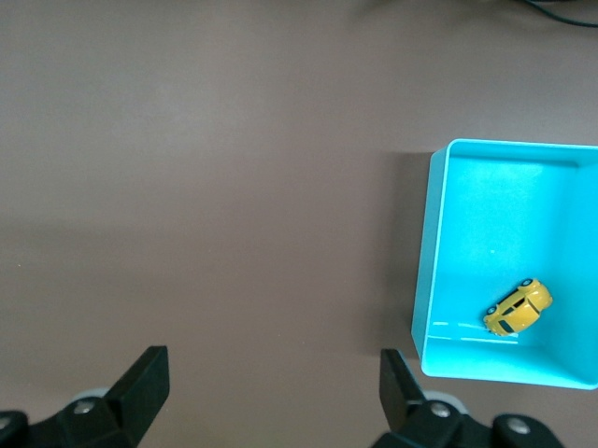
I'd like the distance from the camera to the spot at <426, 126>. No need to be exact. Maybe 55 cm.
Where along the depth axis is the spot at <78, 273>, counting from the camera? No need to be exact. Around 61 cm.
what's the real distance the spot at <163, 257> to the spot at <426, 126>
No need to be exact. They're about 47 cm apart.
